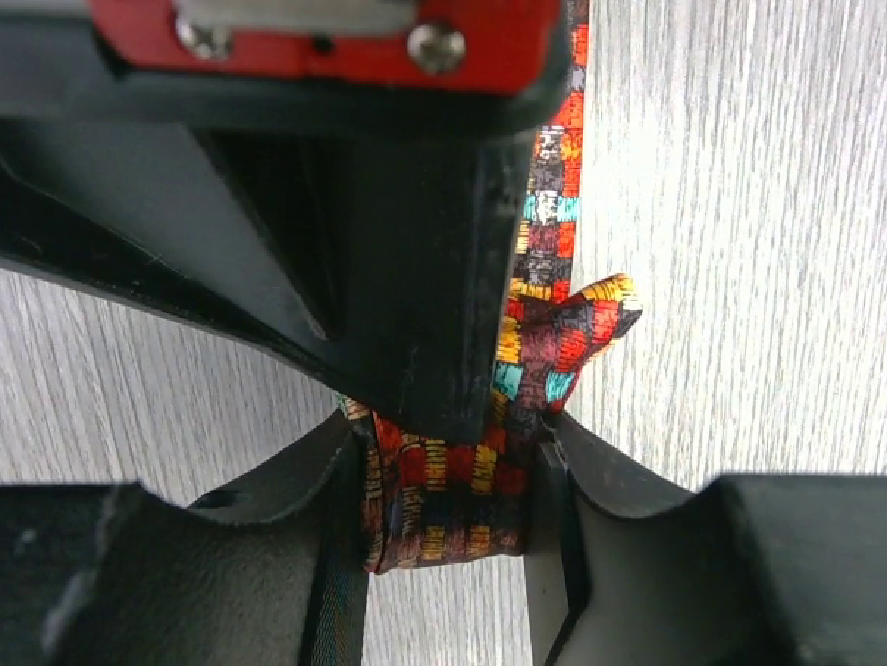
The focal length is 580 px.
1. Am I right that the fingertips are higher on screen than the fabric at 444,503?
Yes.
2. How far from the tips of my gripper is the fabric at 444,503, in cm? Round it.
Straight-line range from the fingertips to the fabric at 444,503: 4 cm.
